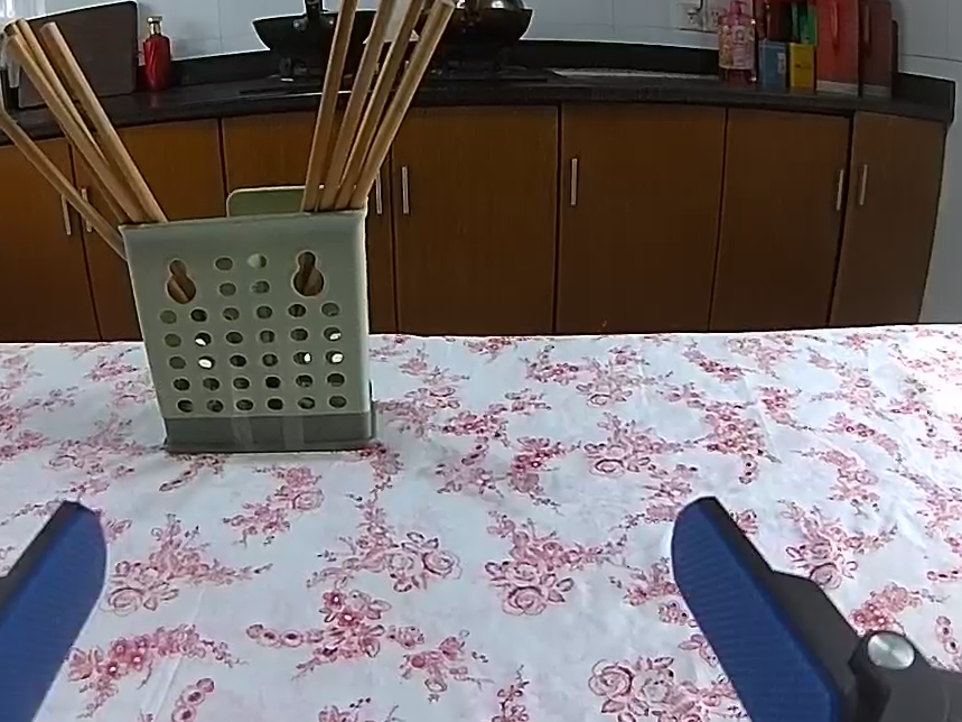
Judging by the image, how wide do you think the grey perforated holder @ 259,363 is?
=> 125 mm
Tell me the distance from the camera to the grey perforated holder @ 259,363.
=> 371 mm
How far is the chopstick @ 103,228 from the grey perforated holder @ 259,363?
=> 114 mm
Find the distance between the chopstick @ 103,228 and the camera.
=> 350 mm
